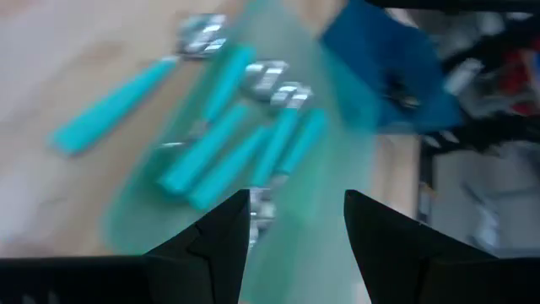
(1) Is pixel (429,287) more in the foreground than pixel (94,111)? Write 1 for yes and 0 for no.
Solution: 1
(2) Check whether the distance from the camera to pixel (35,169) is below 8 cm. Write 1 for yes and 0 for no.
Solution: 0
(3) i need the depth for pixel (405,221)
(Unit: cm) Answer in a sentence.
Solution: From the lens, pixel (405,221) is about 7.6 cm away.
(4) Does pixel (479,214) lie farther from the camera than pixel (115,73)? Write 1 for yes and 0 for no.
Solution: 1
